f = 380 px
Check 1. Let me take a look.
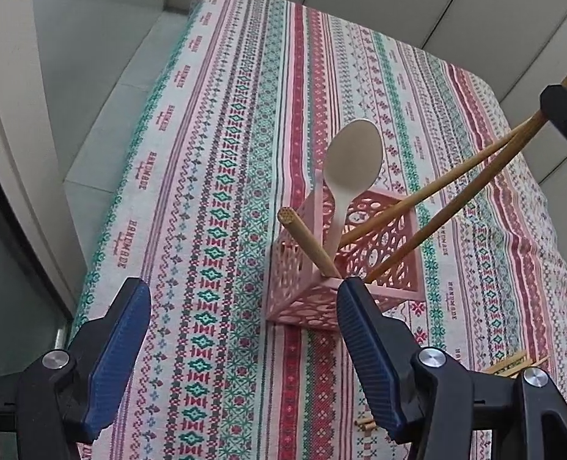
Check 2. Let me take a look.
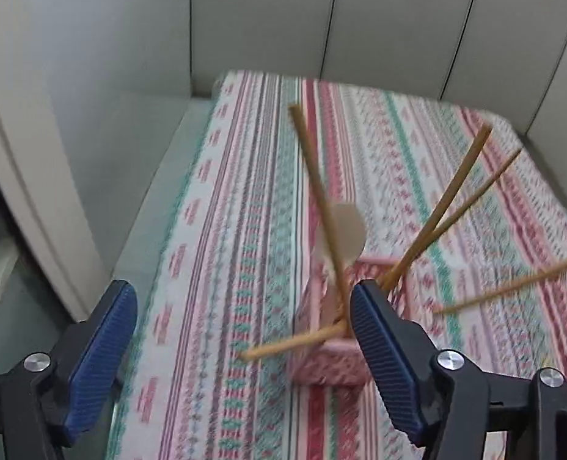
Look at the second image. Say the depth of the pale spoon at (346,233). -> Maybe 25.1 cm.
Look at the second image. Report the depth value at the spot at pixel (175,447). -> Maybe 25.2 cm.
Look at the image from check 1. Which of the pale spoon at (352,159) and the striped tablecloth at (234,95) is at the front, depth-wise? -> I'd say the pale spoon.
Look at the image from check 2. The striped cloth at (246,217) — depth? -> Roughly 42.3 cm from the viewpoint.
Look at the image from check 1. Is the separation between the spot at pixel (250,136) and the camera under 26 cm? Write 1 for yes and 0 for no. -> 0
